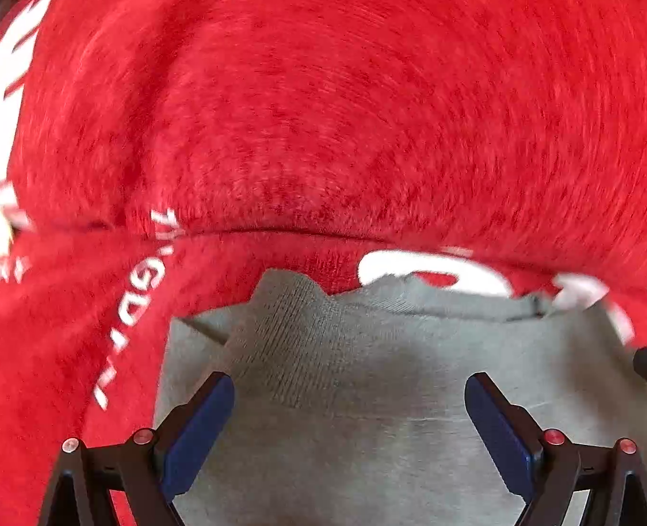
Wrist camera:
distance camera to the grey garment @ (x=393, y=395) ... 146 millimeters
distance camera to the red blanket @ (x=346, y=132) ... 140 millimeters
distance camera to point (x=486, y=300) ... 200 millimeters
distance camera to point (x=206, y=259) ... 226 millimeters
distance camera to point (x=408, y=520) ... 100 millimeters
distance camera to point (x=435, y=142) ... 135 millimeters
